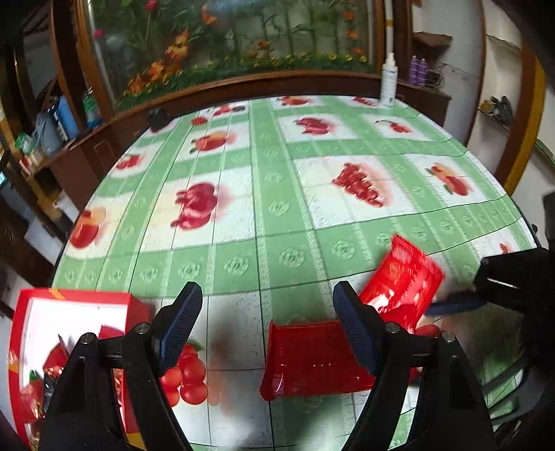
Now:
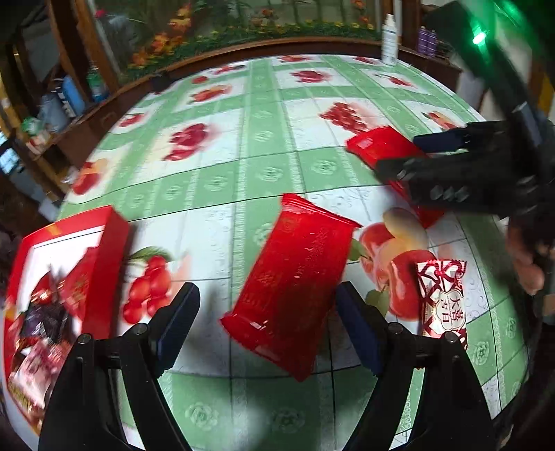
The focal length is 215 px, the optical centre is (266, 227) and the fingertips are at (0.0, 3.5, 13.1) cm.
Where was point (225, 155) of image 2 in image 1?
[242, 230]
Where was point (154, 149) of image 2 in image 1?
[160, 209]
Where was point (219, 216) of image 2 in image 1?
[245, 305]
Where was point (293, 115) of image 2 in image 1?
[306, 180]
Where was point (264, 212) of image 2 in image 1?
[291, 303]
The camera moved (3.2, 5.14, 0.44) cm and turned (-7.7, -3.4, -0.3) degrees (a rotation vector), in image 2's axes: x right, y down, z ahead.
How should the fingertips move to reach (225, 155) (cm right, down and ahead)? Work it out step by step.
Match in image 1: (242, 230)
Lens distortion: too large to triangulate
Depth by eye: about 22.3 cm
Right of the camera: about -4.5 cm
Down from the camera: about -7.9 cm
From the fingertips = (right, down, depth) - fingertips = (-4.5, -7.9, 22.3) - (0.0, 3.5, 13.1) = (-4.5, -11.4, 9.2) cm
Between the fingers? no
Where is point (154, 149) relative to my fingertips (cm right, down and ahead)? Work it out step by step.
Match in image 1: (160, 209)
Lens distortion: too large to triangulate
Depth by eye: about 26.6 cm
Right of the camera: about -16.2 cm
Down from the camera: about -11.3 cm
From the fingertips = (right, down, depth) - fingertips = (-16.2, -11.3, 26.6) - (0.0, 3.5, 13.1) = (-16.2, -14.8, 13.5) cm
Between the fingers? no
